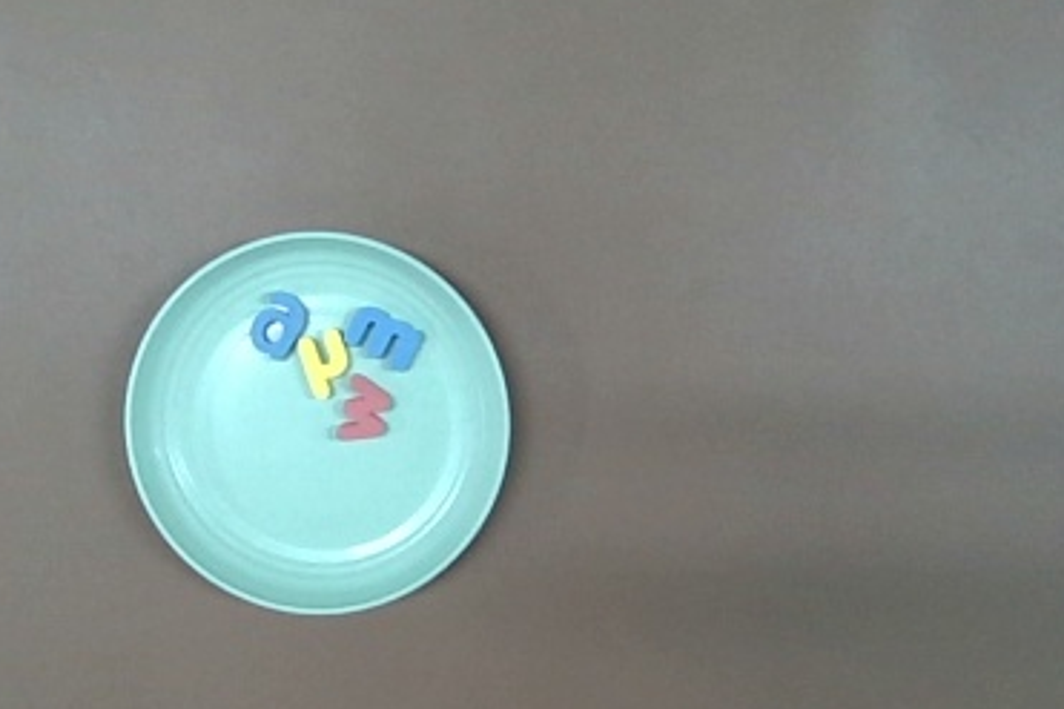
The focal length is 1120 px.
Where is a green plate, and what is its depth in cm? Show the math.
Location: (314, 503)
Edge pixels: (127, 423), (509, 423)
Span in pixels = 509 - 127 = 382 px
Real span ~ 19.8 cm
Distance = focal length * real span / span in pixels = 1120 * 19.8 / 382 = 58.1 cm
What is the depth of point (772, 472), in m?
0.61
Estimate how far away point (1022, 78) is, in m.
0.57
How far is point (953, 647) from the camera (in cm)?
62.5
